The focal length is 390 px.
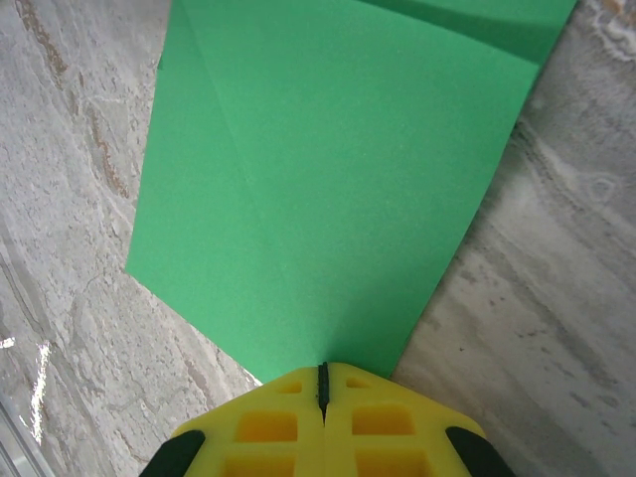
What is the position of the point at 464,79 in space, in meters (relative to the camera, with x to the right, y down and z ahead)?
(0.025, -0.028, 0.067)

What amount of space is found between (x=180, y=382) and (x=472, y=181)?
0.365 feet

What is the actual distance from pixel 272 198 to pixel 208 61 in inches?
1.56

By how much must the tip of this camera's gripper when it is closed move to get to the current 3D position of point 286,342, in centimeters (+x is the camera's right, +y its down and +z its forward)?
(-0.9, -0.9, 0.6)

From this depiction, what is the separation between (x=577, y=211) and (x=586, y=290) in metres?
0.014

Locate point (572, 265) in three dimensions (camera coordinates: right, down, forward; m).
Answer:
(0.043, 0.005, 0.065)

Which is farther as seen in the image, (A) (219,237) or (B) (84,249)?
(B) (84,249)

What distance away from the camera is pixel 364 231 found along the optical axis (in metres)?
0.082

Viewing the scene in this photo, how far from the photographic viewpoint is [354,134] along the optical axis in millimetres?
79

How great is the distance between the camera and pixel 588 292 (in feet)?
0.212

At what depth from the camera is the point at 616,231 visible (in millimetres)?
61

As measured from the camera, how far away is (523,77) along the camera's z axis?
6.3 centimetres

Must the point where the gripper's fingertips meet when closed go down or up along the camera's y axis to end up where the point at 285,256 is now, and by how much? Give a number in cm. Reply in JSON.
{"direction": "up", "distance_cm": 3.1}

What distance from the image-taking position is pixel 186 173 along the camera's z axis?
0.110 metres

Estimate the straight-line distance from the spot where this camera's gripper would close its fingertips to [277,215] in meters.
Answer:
0.043

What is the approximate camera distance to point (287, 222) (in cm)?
9.3

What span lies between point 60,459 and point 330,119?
0.713 ft

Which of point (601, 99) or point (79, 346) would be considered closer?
point (601, 99)

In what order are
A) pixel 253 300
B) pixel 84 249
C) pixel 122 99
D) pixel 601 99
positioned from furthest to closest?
pixel 84 249 → pixel 122 99 → pixel 253 300 → pixel 601 99

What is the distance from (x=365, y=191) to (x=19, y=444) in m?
0.258

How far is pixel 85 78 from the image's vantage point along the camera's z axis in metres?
0.132

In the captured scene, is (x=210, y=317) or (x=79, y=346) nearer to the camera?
(x=210, y=317)

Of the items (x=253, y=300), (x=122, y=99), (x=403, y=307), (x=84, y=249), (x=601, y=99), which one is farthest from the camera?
(x=84, y=249)

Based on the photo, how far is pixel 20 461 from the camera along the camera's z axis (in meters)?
0.220

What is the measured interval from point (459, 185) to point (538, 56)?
24mm

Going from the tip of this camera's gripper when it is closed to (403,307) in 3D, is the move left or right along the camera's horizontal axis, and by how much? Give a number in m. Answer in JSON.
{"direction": "right", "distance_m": 0.017}

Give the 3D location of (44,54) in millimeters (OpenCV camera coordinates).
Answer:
(-103, -69, 144)
